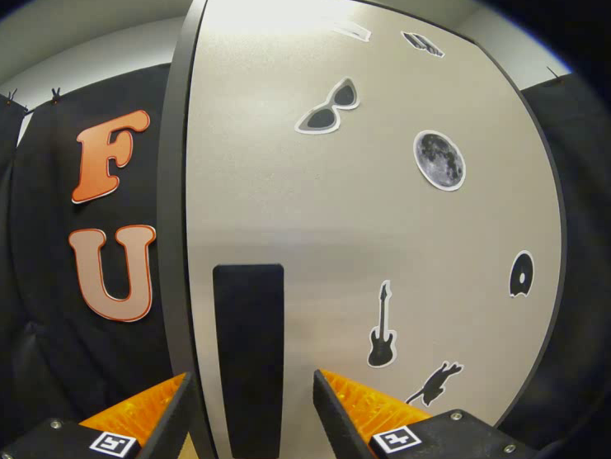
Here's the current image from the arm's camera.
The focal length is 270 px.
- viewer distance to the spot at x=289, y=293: 0.146 meters.
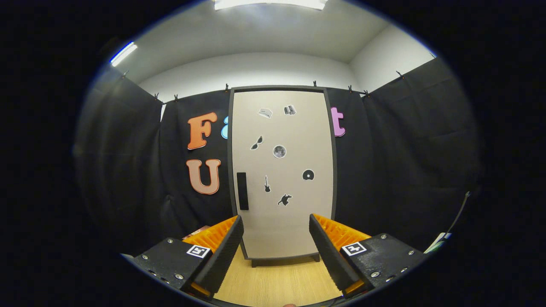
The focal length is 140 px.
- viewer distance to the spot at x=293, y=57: 1.203 meters.
